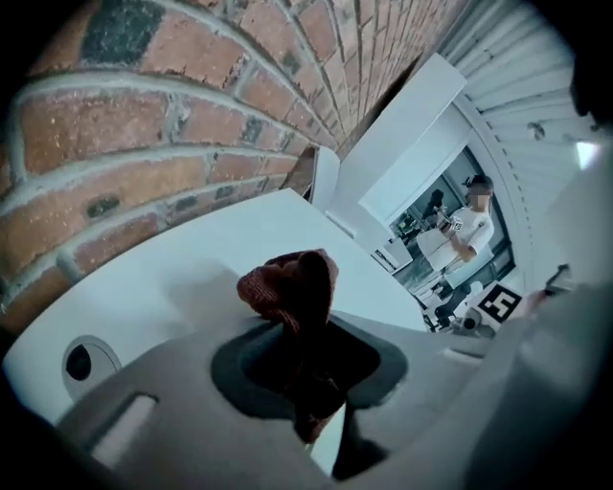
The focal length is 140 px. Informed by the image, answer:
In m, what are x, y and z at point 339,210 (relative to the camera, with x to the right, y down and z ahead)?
(0.219, -0.208, 0.921)

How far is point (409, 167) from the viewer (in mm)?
1586

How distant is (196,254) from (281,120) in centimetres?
24.0

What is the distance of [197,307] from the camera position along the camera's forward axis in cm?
10.3

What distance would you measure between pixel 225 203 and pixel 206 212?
0.046 meters

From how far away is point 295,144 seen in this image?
12.33 inches

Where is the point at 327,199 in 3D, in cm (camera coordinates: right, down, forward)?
(10.8, -21.9, 72.7)

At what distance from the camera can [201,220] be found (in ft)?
0.537

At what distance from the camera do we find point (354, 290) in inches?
10.29

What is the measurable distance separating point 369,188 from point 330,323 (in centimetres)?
90.3

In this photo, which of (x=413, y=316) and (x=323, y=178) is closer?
(x=413, y=316)

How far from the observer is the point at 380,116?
60.3 centimetres

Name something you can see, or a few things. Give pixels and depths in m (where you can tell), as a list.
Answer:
- brick wall (145, 125)
- table (183, 273): 0.113 m
- cloth (292, 282): 0.095 m

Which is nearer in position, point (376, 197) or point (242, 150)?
point (242, 150)

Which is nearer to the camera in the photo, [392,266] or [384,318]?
[384,318]

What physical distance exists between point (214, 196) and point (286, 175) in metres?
0.270

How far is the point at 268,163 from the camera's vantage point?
278 mm

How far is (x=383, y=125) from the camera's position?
624mm
